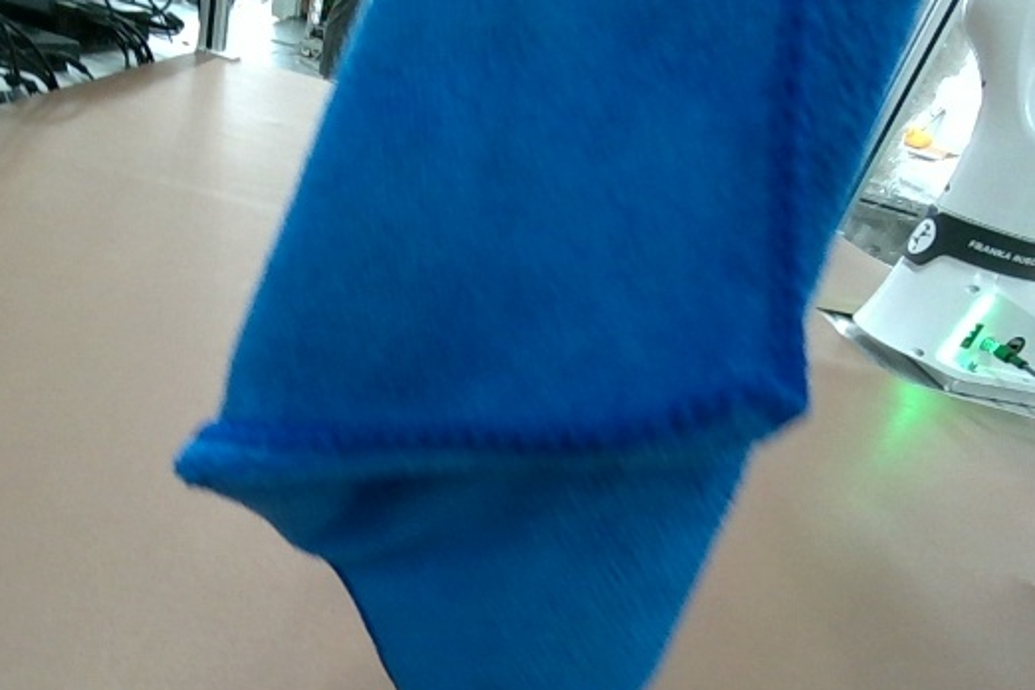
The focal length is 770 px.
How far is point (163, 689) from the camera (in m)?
0.265
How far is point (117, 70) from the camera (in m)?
1.125
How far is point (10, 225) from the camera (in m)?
0.563
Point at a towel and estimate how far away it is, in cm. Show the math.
Location: (556, 351)
Edges: (296, 194), (806, 405)
Span in pixels = √((806 - 296)² + (405 - 194)²) = 552 px
Actual span ≈ 9.2 cm
Depth = focal length · actual span / span in pixels = 770 · 9.2 / 552 = 12.8 cm
